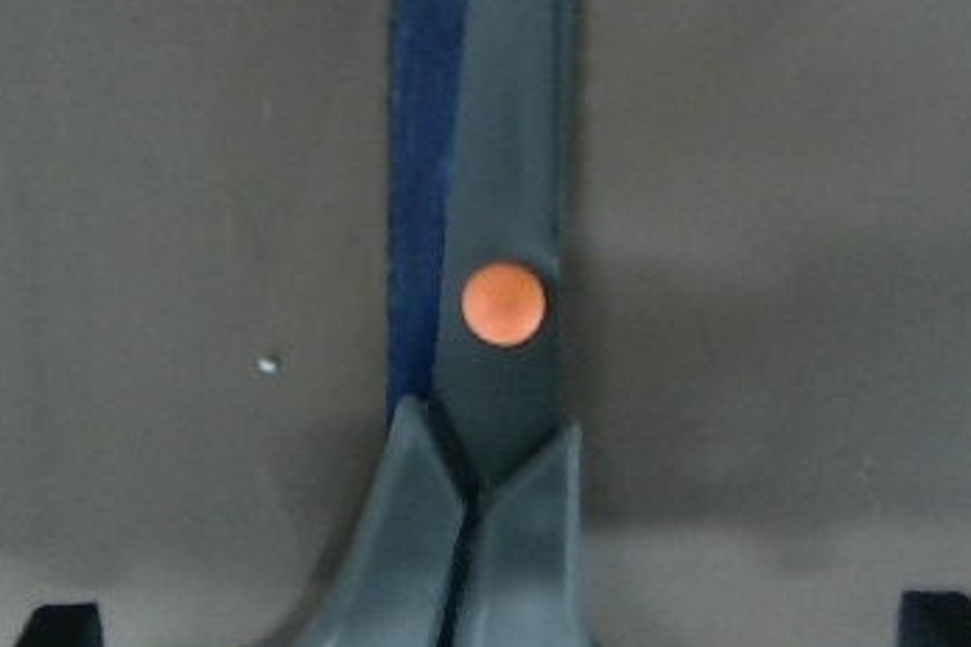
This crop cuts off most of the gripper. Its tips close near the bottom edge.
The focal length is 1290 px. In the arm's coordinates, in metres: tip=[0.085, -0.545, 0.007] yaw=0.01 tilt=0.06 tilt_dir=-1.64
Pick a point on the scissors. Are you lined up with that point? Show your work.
Scissors: pixel (468, 525)
Going straight down, the gripper lands at: (484, 584)
Offset right in the image ≈ -0.002 m
Offset up in the image ≈ 0.007 m
Image right, in the arm's axes = (cos(yaw), sin(yaw)) = (cos(0.01), sin(0.01)) = (1.000, 0.010)
Image up, in the arm's axes = (-sin(yaw), cos(yaw)) = (-0.010, 1.000)
Move = offset right × image right + offset up × image up = -0.002 × (1.000, 0.010) + 0.007 × (-0.010, 1.000) = (-0.002, 0.007) m
Goal = tip + move = (0.085, -0.545) + (-0.002, 0.007) = (0.083, -0.538) m
Distance to move = √((-0.002)² + 0.007²) = 0.007 m
Lined up (within 0.02 m)? 0.007 < 0.02, so yes
